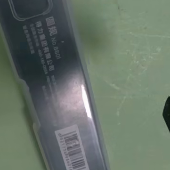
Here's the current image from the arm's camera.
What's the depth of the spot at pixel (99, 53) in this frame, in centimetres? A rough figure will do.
In camera coordinates, the spot at pixel (99, 53) has a depth of 17 cm.

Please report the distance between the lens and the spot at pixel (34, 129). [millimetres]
The spot at pixel (34, 129) appears at a camera distance of 163 mm.

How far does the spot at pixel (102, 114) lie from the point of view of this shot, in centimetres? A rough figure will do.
The distance from the camera to the spot at pixel (102, 114) is 18 cm.

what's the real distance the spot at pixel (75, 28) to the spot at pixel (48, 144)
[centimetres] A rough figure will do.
The estimated distance from the spot at pixel (48, 144) to the spot at pixel (75, 28) is 6 cm.

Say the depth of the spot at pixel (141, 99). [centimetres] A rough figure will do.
Along the camera's viewing axis, the spot at pixel (141, 99) is 18 cm out.

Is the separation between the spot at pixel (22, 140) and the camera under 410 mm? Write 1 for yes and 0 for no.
1

